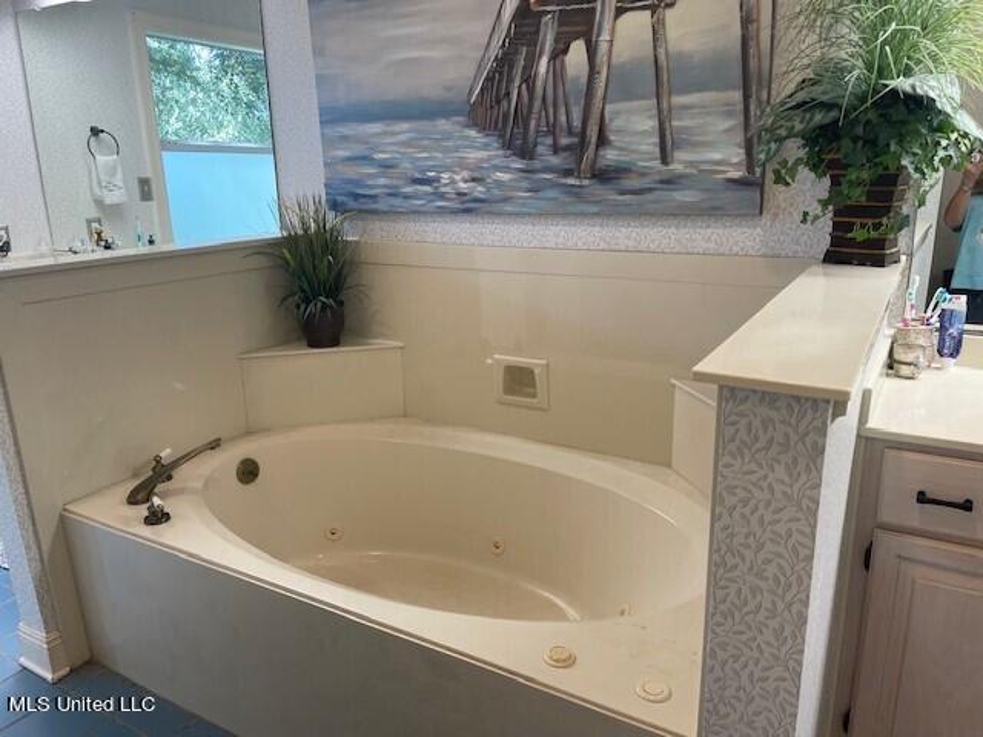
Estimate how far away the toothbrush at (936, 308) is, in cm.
173.3
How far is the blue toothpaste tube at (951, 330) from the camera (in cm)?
165.9
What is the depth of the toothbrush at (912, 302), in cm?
175.1
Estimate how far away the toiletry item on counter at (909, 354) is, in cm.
162.5
